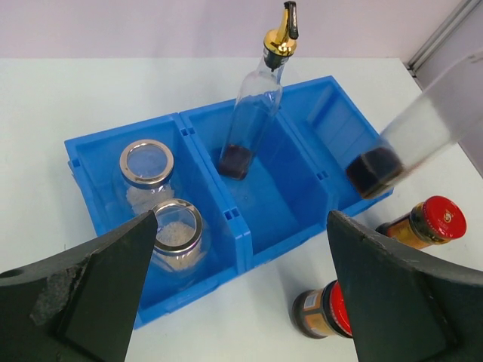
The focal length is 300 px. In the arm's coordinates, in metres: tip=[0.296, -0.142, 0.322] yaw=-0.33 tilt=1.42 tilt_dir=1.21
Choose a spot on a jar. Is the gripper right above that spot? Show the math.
Jar: at (435, 222)
Spot straight below the gripper: (193, 307)
Error right in the picture: about 0.316 m
Error up in the picture: about 0.101 m
Picture right, in the arm's axes = (cos(yaw), sin(yaw)) = (cos(-0.33), sin(-0.33)) = (0.946, -0.324)
Picture up, in the arm's axes = (-sin(yaw), cos(yaw)) = (0.324, 0.946)
Move = error right * picture right + error up * picture up = 0.316 * (0.946, -0.324) + 0.101 * (0.324, 0.946) = (0.332, -0.007) m
Goal = tip + move = (0.296, -0.142) + (0.332, -0.007) = (0.628, -0.149) m
Distance to move = sqrt(0.332^2 + (-0.007)^2) = 0.332 m
Lined up (within 0.02 m)? 0.332 >= 0.02, so no
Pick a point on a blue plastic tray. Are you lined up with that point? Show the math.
Blue plastic tray: at (262, 215)
Spot straight below the gripper: (193, 307)
Error right in the picture: about 0.103 m
Error up in the picture: about 0.147 m
Picture right, in the arm's axes = (cos(yaw), sin(yaw)) = (cos(-0.33), sin(-0.33)) = (0.946, -0.324)
Picture up, in the arm's axes = (-sin(yaw), cos(yaw)) = (0.324, 0.946)
Move = error right * picture right + error up * picture up = 0.103 * (0.946, -0.324) + 0.147 * (0.324, 0.946) = (0.145, 0.106) m
Goal = tip + move = (0.296, -0.142) + (0.145, 0.106) = (0.441, -0.036) m
Distance to move = sqrt(0.145^2 + 0.106^2) = 0.180 m
Lined up (within 0.02 m)? 0.180 >= 0.02, so no
